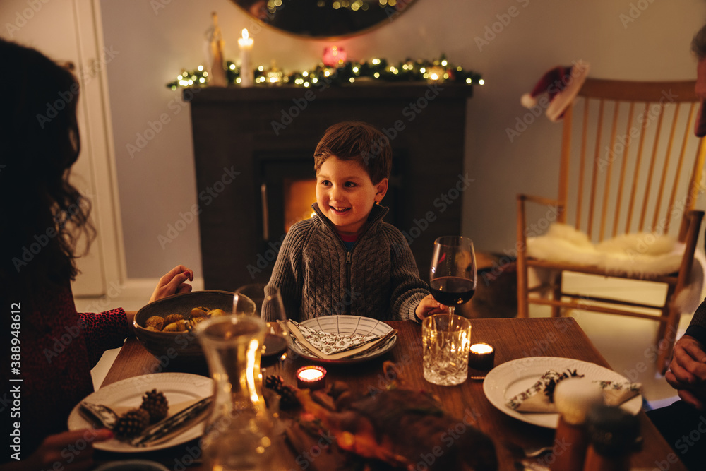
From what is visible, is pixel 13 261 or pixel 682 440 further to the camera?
pixel 682 440

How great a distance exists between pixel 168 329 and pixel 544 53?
2.69 meters

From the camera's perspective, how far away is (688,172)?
3.03 metres

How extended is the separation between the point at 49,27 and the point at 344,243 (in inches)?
95.0

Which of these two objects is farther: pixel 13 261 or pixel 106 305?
pixel 106 305

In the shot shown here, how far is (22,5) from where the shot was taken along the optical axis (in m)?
2.78

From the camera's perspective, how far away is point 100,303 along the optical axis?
3072mm

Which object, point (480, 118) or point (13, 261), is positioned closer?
point (13, 261)

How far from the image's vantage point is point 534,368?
94cm

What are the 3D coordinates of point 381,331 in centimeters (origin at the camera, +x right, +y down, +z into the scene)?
(6, 20, 108)

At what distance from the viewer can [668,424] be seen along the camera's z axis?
3.85 feet

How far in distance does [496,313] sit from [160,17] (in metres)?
2.35

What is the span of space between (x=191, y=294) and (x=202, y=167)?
184 centimetres

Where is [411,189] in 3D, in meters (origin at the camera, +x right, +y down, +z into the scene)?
(0.32, -0.25, 2.85)

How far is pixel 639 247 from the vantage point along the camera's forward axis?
7.59ft

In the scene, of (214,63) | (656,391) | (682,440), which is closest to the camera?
(682,440)

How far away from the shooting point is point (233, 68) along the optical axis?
278 cm

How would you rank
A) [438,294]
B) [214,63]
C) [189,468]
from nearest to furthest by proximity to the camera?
[189,468] → [438,294] → [214,63]

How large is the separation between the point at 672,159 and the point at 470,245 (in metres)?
2.70

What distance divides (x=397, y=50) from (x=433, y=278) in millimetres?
2260

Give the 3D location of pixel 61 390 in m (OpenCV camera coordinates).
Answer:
(-0.47, 0.25, 0.85)

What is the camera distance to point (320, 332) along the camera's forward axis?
3.52 ft

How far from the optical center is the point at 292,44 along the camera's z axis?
291cm
